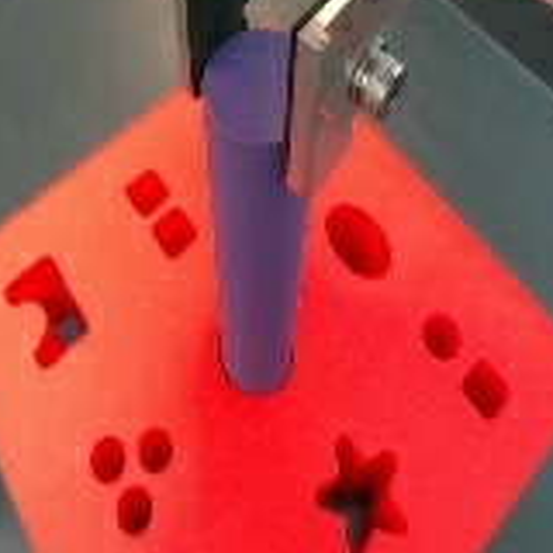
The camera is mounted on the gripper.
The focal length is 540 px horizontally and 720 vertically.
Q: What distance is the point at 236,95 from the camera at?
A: 14.2 cm.
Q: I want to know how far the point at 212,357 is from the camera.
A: 24.9 cm.
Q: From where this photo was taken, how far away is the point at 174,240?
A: 28.6 cm.
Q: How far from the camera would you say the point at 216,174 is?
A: 15.4 cm.
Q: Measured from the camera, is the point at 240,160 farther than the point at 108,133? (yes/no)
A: No.
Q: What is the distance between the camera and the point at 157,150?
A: 29.2 cm.
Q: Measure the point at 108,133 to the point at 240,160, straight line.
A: 24.4 cm.
